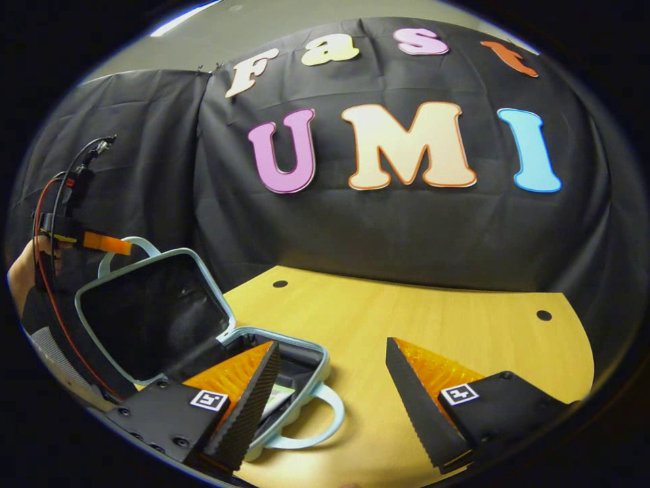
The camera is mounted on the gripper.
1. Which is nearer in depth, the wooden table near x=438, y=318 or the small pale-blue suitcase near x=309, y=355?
the small pale-blue suitcase
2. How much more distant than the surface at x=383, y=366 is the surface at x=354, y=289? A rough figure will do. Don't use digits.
thirty-two centimetres
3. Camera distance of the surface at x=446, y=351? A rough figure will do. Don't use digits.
thirty-five centimetres
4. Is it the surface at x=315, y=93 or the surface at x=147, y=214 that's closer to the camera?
the surface at x=315, y=93
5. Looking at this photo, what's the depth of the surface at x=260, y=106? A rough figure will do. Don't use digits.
sixty-seven centimetres
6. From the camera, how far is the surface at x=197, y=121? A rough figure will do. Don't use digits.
eighty centimetres
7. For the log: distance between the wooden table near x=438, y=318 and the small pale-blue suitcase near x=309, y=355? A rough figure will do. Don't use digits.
thirty-four centimetres
